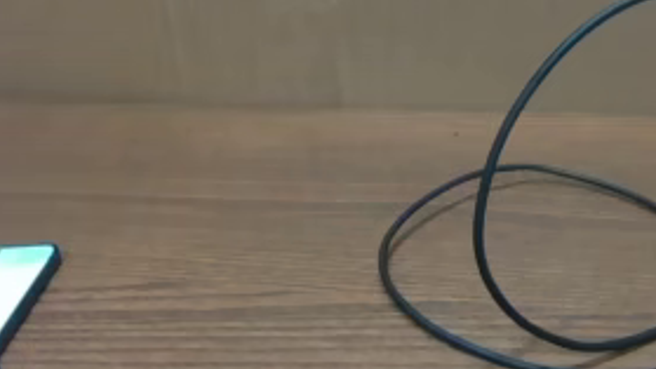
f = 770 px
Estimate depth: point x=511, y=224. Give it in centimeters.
Seen from the camera, point x=511, y=224 lies at a depth of 46.7 centimeters.
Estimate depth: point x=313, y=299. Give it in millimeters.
In this image, the depth of point x=313, y=299 is roughly 423 millimeters.
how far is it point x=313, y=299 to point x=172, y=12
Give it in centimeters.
The distance separating point x=313, y=299 and point x=172, y=12 is roughly 33.9 centimeters.
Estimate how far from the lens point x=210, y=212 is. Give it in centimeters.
Point x=210, y=212 sits 51.9 centimeters from the camera.
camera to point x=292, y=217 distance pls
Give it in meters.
The depth of point x=292, y=217 is 0.501 meters.
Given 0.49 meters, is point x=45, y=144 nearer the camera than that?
No.
